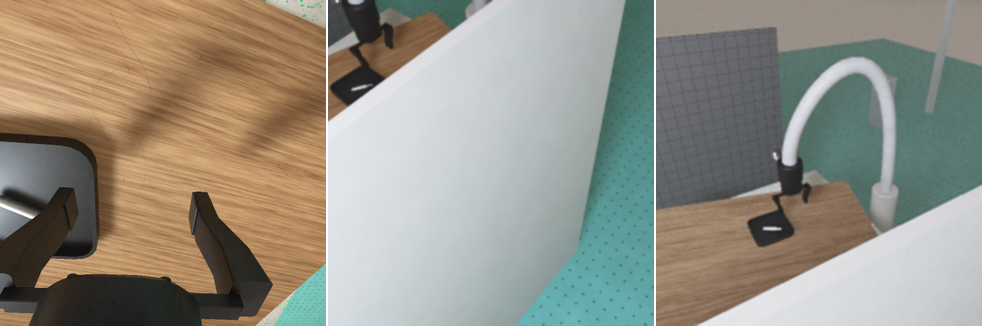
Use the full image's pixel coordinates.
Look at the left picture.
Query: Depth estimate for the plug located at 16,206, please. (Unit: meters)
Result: I'd estimate 0.173 m.
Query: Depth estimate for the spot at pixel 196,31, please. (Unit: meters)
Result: I'd estimate 0.131 m.
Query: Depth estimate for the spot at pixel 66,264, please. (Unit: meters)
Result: I'd estimate 0.230 m.
